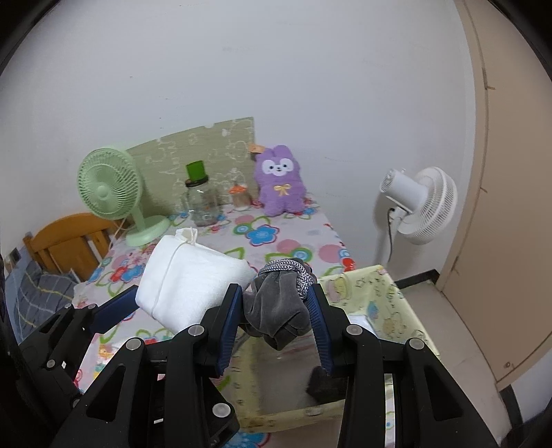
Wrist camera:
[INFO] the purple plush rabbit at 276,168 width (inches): 5
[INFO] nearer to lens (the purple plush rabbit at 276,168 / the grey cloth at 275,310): grey cloth
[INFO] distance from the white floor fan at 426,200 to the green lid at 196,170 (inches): 28
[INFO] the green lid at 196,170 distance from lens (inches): 21
